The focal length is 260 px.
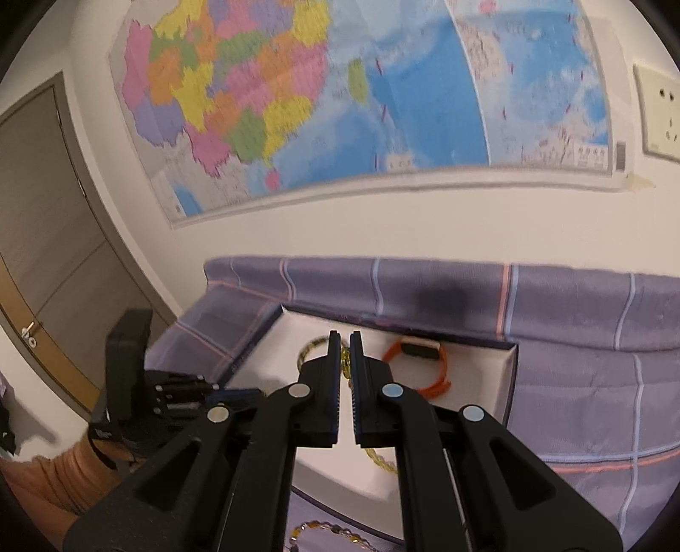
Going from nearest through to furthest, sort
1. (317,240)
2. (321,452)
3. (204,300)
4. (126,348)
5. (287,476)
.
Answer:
(287,476) → (126,348) → (321,452) → (317,240) → (204,300)

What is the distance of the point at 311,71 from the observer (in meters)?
0.21

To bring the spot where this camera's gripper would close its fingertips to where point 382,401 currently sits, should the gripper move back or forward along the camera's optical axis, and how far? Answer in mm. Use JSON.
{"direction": "back", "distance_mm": 56}

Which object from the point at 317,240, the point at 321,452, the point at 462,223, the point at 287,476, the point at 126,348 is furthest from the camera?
the point at 317,240

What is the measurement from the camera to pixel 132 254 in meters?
1.09

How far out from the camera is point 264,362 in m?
0.32

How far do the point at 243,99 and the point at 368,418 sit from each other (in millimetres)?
367

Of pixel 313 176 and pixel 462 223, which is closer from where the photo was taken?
pixel 462 223

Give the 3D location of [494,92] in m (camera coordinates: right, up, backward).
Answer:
(0.129, 0.155, -0.154)

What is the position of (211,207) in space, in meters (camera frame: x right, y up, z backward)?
(-0.271, 0.136, -0.478)

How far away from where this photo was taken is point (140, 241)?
1.02 metres

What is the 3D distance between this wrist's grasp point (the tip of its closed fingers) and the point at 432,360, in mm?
151

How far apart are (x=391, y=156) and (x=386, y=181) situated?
0.03 m

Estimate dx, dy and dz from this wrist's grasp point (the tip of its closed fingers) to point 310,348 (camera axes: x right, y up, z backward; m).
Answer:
(-0.041, -0.055, -0.179)

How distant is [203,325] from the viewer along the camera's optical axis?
1.415 feet

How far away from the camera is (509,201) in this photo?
214 millimetres

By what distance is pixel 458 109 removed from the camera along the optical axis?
182mm

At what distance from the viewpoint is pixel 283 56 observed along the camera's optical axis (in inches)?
8.24

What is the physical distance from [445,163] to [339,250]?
199mm

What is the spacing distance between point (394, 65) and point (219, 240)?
1.659 feet

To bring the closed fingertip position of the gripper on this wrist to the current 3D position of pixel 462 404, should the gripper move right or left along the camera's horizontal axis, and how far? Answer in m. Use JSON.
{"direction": "right", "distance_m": 0.105}

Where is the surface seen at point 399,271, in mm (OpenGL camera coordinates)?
(70, 3, -321)

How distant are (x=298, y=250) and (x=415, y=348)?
25.5cm

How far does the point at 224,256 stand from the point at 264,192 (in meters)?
0.26

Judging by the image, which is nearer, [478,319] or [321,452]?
[321,452]

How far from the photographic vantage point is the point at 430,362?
24.0 centimetres

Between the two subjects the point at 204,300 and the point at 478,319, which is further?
the point at 204,300
